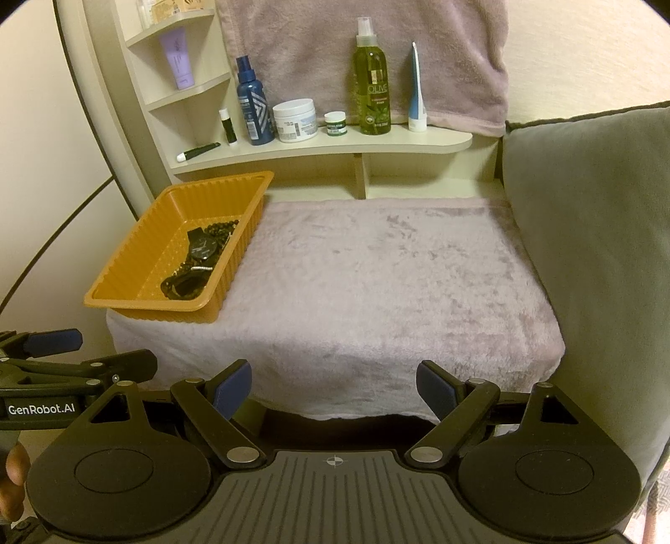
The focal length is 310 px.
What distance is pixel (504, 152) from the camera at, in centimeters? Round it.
It's roughly 40 centimeters from the lens.
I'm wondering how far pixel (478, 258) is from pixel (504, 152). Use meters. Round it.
~0.20 meters
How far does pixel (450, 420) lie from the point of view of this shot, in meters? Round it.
Roughly 0.07 meters from the viewpoint.
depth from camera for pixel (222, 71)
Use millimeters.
Looks like 413 millimeters.
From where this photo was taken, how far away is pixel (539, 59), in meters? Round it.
Pixel (539, 59) sits about 0.31 meters away.
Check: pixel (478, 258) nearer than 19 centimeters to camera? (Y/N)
N
